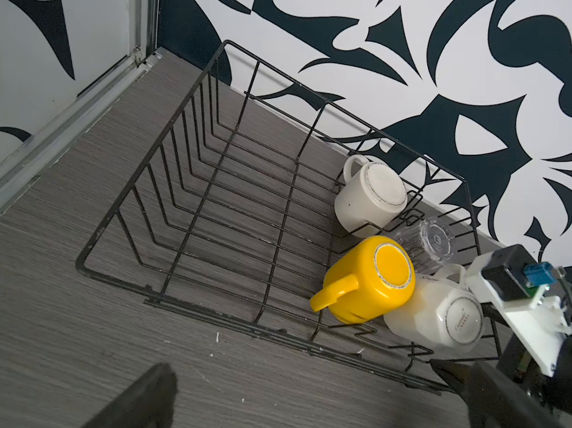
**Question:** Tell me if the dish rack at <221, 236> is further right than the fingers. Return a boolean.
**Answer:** false

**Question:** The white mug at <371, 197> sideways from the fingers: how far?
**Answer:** 0.077 metres right

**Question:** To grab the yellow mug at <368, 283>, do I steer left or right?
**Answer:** right

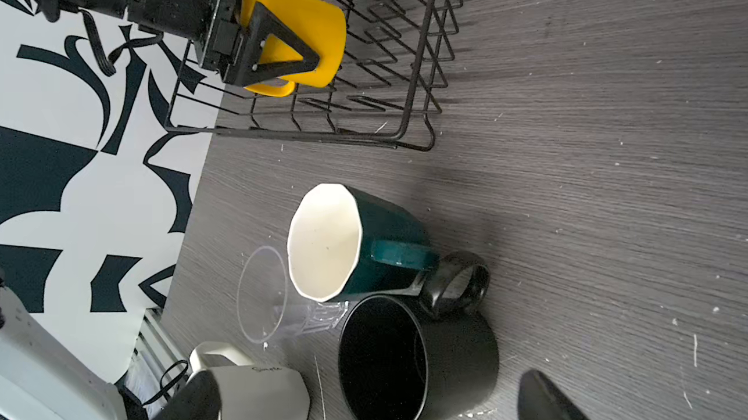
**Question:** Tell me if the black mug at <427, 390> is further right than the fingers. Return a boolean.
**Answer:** true

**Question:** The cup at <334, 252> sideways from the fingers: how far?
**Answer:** 0.037 metres left

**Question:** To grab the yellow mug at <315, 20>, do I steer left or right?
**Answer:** left

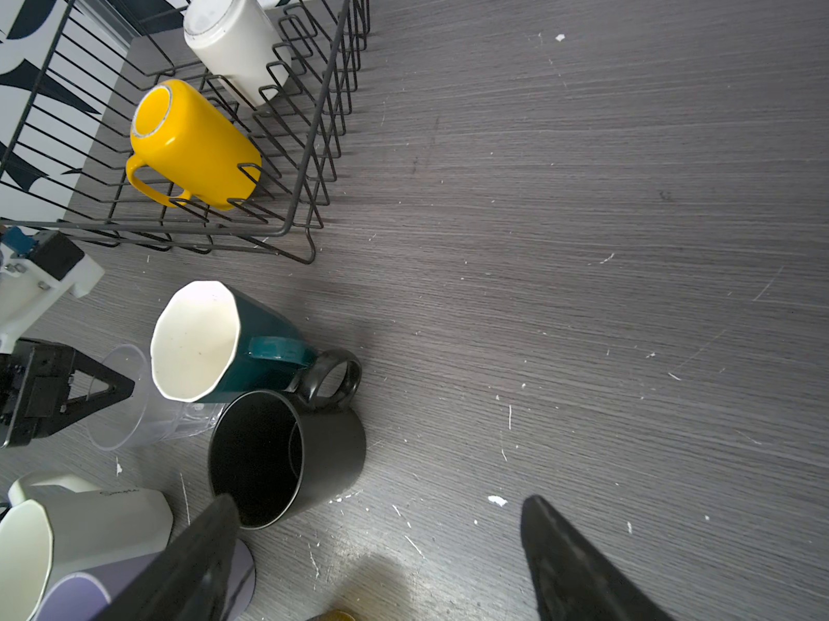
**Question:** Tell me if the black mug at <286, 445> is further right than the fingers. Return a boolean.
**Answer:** false

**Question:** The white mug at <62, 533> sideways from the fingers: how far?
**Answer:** 0.240 metres left

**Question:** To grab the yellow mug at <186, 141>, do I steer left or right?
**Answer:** left

